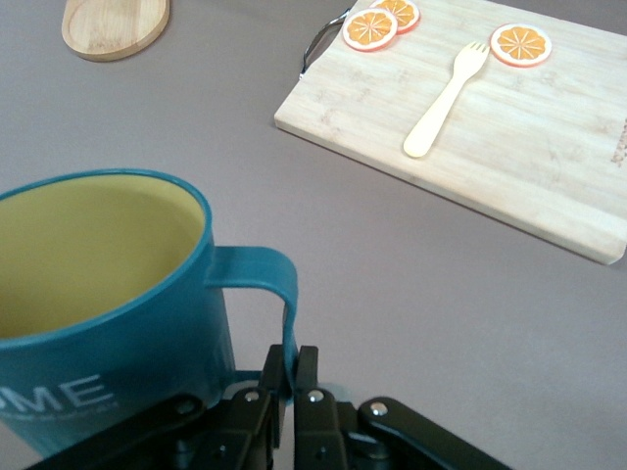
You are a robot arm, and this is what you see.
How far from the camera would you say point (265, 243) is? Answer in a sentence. Point (265, 243) lies at roughly 35.1 centimeters from the camera.
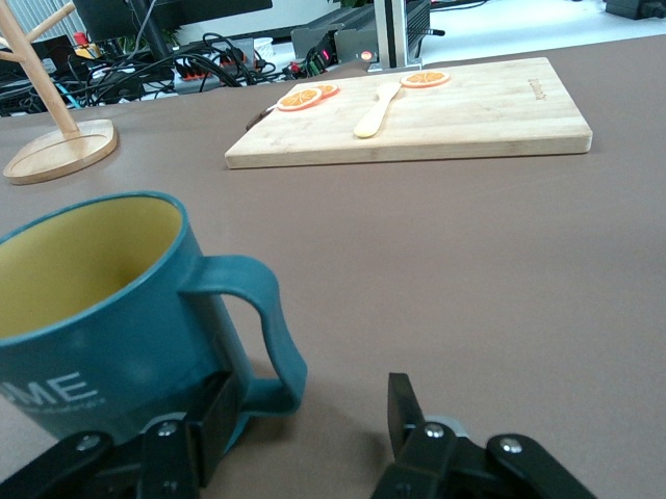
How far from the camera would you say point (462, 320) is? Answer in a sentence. Point (462, 320) lies at roughly 21.0 centimeters from the camera.
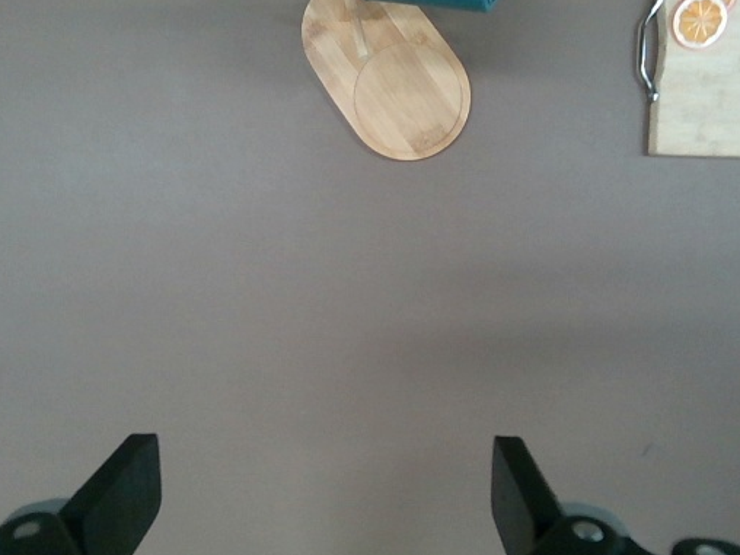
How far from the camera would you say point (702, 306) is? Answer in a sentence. Point (702, 306) lies at roughly 67.2 centimeters from the camera.
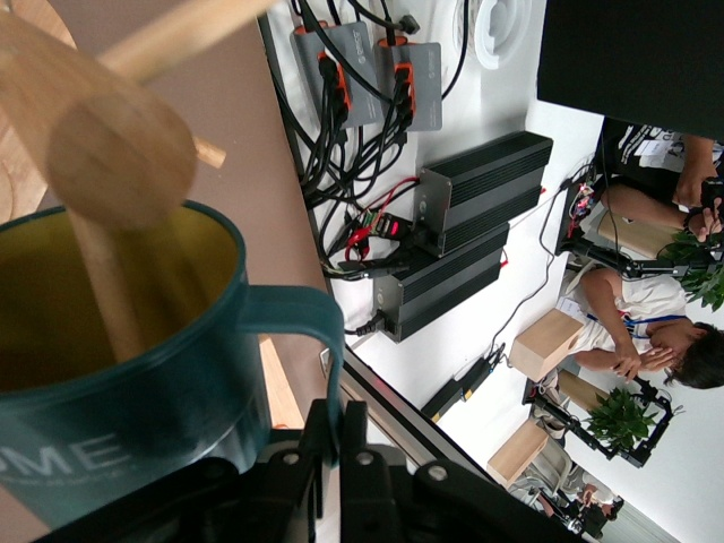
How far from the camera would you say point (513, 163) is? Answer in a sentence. Point (513, 163) lies at roughly 62.3 centimeters from the camera.
